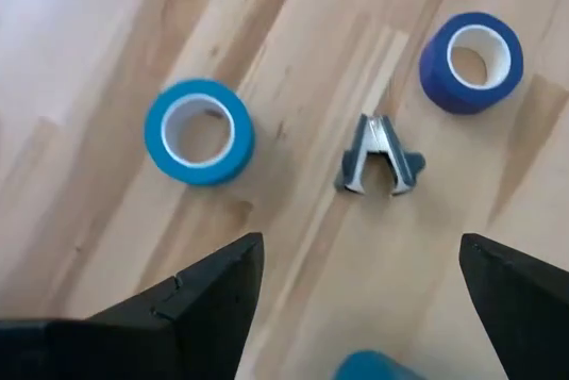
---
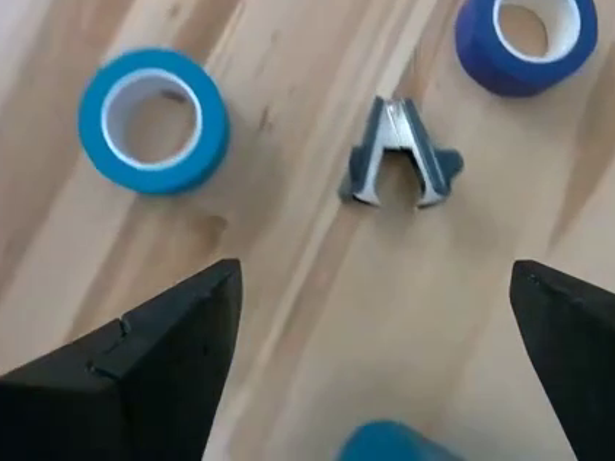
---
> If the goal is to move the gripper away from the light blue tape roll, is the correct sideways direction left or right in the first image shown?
Right
